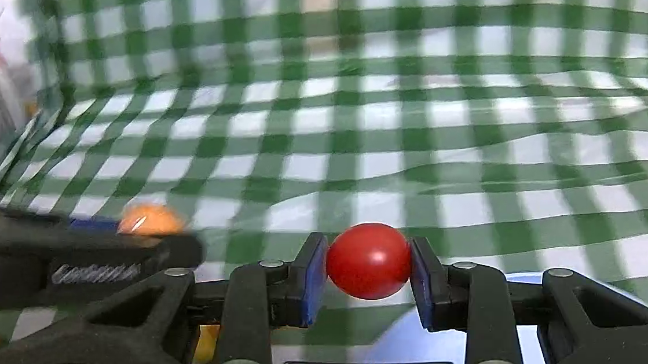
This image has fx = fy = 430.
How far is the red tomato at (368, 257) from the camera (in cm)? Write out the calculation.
Real size ~ 2.4 cm
Opposite edges: (368, 223), (368, 298)
Size in pixels = 298 - 223 = 75 px
Depth = focal length * real size / size in pixels = 430 * 2.4 / 75 = 13.8 cm
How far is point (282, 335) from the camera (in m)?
0.234
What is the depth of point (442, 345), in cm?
21.3
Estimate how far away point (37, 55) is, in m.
0.381
